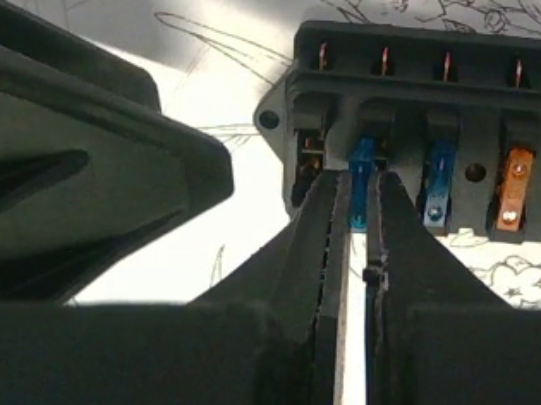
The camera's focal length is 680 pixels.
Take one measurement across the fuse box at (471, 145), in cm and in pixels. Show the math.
True size ≈ 4.7 cm
Edges: (464, 226), (482, 35)
Size in pixels = √((482 - 464)² + (226 - 35)²) = 192 px
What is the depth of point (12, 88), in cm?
10.4
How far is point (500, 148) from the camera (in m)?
0.153
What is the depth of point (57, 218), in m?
0.119
